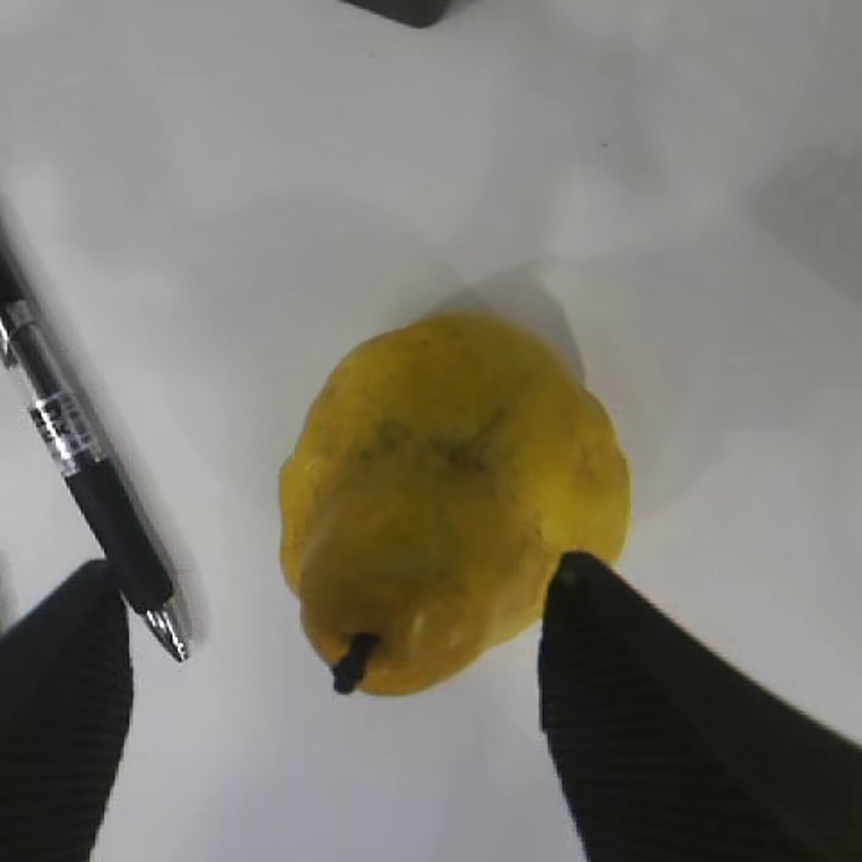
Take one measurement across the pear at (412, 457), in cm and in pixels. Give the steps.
Physical size ≈ 6.3 cm
Edge pixels: (348, 357), (524, 630)
Size in the image = sqrt((524 - 348)^2 + (630 - 357)^2) = 325 px
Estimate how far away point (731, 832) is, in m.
0.068
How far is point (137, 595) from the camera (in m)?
0.217
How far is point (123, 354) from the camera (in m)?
0.219
